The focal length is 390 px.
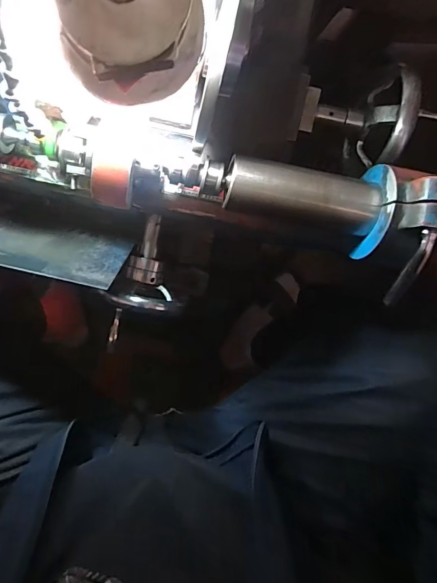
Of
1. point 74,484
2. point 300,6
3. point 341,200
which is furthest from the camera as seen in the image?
point 300,6

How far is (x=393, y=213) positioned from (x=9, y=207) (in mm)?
459

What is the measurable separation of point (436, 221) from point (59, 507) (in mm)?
368

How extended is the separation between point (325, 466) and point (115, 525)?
0.823 feet

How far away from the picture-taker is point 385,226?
31.3cm

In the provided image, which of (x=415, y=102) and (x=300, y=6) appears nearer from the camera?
(x=415, y=102)

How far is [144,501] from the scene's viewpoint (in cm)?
35.2

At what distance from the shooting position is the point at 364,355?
49.5 cm

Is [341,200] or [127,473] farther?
[127,473]

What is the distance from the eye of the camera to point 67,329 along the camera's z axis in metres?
0.767

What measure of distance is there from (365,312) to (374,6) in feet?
1.621

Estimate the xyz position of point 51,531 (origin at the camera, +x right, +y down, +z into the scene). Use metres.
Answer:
(-0.130, 0.179, 0.305)

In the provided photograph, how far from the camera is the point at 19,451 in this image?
426mm

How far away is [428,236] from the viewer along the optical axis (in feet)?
0.987

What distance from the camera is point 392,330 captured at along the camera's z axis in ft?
1.538

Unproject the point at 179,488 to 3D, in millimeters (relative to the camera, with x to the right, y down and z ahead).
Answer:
(-39, 170, 367)

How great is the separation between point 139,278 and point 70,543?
0.869 ft

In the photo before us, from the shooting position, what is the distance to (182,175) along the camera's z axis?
314mm

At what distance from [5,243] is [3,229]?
0.047 metres

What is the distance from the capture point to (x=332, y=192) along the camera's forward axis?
1.045ft

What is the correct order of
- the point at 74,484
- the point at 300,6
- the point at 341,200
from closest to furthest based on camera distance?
the point at 341,200 → the point at 74,484 → the point at 300,6

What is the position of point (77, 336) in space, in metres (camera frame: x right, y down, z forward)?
(-0.289, 0.086, 0.770)

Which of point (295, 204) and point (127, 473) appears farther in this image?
point (127, 473)
